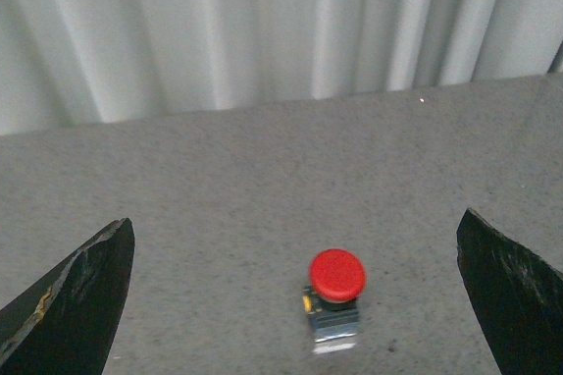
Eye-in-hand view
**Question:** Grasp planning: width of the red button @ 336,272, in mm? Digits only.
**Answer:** 37

